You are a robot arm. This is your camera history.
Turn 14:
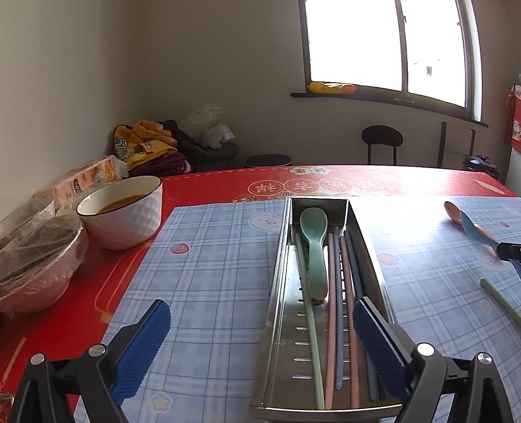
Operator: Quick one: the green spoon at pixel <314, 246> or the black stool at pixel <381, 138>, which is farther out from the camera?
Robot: The black stool.
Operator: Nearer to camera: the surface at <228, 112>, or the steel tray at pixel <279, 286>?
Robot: The steel tray at pixel <279, 286>.
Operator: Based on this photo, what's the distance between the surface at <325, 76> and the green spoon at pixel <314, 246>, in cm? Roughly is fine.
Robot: 133 cm.
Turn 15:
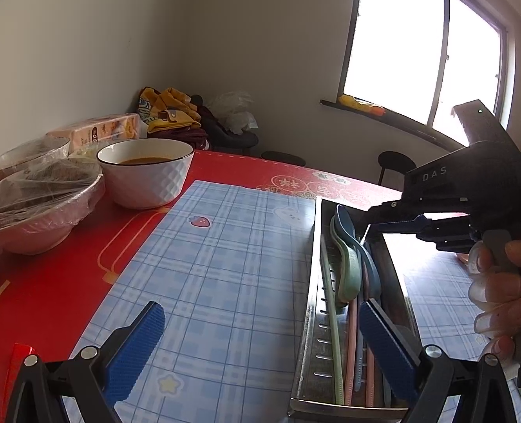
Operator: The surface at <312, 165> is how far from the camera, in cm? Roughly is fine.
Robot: 130 cm.
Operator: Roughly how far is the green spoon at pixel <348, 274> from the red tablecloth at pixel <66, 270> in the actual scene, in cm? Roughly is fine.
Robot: 29 cm.
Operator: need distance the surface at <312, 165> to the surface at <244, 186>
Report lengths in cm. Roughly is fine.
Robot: 95 cm.
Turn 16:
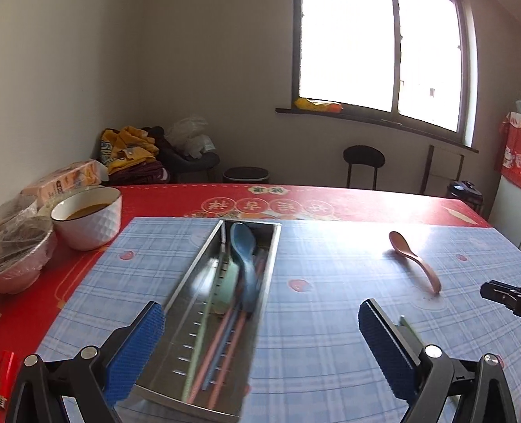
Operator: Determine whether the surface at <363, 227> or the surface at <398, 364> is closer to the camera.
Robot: The surface at <398, 364>.
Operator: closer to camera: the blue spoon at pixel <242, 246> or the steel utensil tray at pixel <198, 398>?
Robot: The steel utensil tray.
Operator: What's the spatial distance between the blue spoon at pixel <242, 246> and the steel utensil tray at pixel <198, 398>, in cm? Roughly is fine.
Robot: 21 cm.
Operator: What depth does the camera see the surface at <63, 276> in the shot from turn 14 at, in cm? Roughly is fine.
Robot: 20 cm.
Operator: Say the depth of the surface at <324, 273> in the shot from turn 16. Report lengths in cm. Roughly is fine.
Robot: 32 cm.
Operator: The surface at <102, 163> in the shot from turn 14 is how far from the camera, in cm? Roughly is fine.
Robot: 57 cm.
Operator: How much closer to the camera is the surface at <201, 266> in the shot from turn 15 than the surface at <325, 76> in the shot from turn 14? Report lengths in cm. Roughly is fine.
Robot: 100 cm.
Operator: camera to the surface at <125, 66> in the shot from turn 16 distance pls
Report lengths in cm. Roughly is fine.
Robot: 92 cm.
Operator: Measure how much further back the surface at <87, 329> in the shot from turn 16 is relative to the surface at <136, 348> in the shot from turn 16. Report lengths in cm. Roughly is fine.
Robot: 13 cm.
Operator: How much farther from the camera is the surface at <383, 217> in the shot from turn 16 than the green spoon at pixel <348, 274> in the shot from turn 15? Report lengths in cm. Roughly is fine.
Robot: 27 cm.
